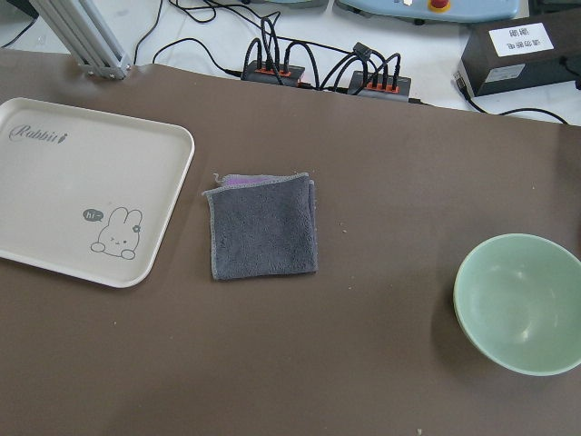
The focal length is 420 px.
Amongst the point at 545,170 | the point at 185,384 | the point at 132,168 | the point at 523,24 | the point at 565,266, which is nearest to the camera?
the point at 565,266

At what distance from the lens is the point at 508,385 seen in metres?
0.42

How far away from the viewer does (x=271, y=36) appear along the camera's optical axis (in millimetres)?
663

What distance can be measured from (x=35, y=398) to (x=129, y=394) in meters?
0.11

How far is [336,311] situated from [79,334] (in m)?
0.30

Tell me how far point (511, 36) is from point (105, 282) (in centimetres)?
65.0

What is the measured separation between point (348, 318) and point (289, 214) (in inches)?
5.38

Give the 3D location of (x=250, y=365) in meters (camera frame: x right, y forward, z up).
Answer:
(-0.045, 0.455, -0.161)

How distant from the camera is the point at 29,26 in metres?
0.82

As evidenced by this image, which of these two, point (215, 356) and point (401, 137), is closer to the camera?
point (215, 356)

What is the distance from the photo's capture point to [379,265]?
48.1 cm

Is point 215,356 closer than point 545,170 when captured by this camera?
Yes

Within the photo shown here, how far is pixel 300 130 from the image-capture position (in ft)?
1.81

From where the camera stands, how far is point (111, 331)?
482 millimetres

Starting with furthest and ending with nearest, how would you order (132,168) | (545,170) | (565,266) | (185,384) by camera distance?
1. (132,168)
2. (545,170)
3. (185,384)
4. (565,266)

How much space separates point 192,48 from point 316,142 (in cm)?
36.7

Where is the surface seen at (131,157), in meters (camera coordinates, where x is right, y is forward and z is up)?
(-0.214, 0.560, 0.079)

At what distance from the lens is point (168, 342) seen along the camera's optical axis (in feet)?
1.55

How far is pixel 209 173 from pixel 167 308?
0.18 metres

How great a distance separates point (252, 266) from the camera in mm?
483

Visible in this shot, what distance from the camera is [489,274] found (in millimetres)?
445

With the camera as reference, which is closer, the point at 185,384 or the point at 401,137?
the point at 185,384

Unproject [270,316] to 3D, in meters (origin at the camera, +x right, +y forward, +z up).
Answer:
(-0.024, 0.471, -0.112)
